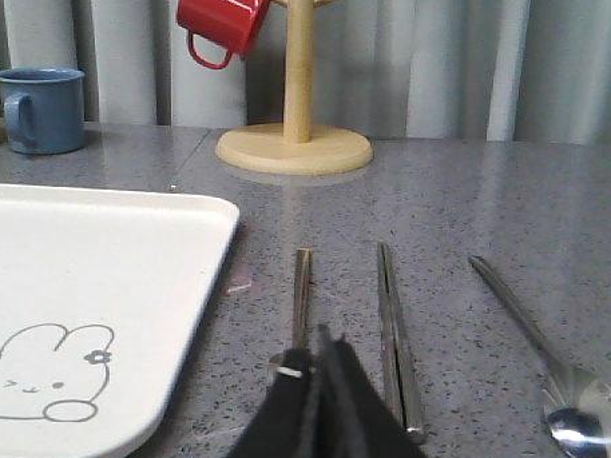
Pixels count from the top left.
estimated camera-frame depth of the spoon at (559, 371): 30.2 cm
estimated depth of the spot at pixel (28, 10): 67.1 cm
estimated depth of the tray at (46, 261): 38.7 cm
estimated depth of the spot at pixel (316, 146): 61.4 cm
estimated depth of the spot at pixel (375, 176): 57.4 cm
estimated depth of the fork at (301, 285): 37.2 cm
